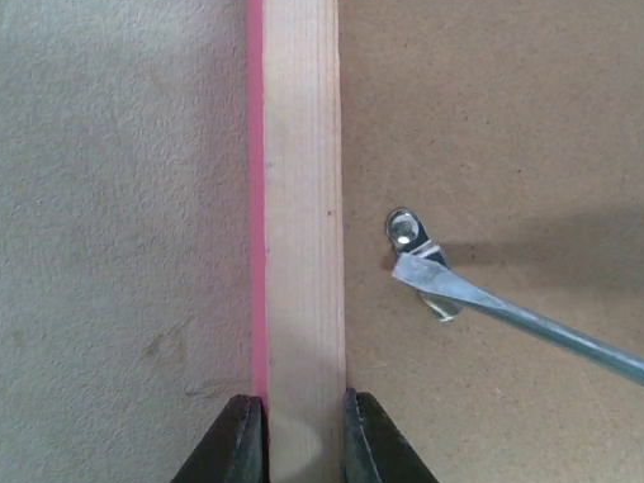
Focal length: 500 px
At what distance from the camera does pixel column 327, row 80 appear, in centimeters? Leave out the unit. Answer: 8.7
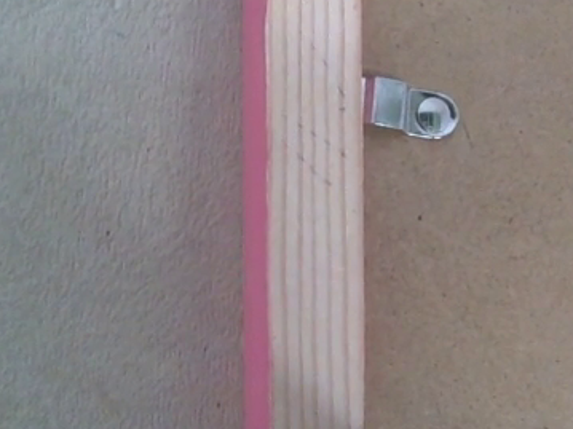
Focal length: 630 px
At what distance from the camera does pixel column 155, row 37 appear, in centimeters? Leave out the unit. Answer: 10.5
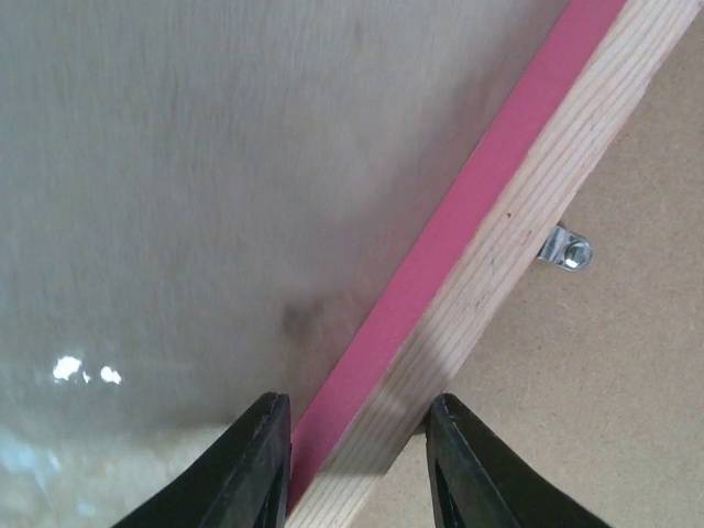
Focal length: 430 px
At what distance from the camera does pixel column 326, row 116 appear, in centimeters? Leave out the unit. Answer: 8.5
